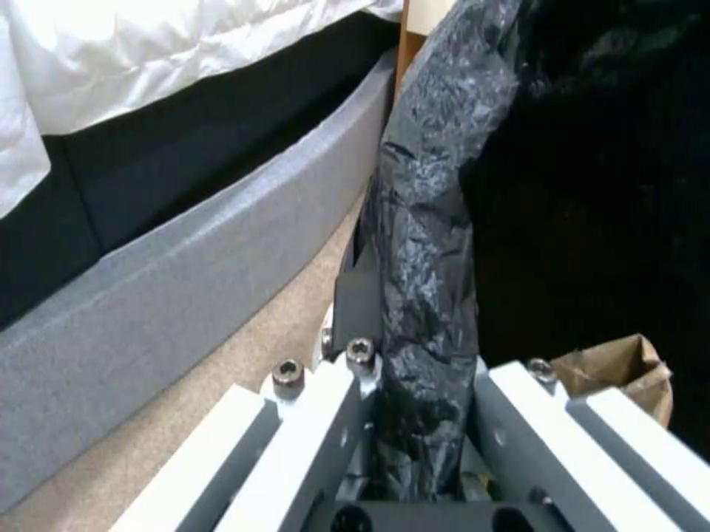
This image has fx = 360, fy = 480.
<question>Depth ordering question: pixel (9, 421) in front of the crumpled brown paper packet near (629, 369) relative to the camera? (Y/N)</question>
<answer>N</answer>
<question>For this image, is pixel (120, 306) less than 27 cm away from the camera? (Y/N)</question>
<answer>N</answer>
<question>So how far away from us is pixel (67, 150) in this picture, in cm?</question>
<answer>about 37.2 cm</answer>
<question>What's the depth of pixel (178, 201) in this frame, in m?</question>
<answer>about 0.506 m</answer>
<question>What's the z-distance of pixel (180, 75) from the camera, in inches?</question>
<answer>about 16.8 in</answer>
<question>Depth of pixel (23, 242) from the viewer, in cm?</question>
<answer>about 36.1 cm</answer>
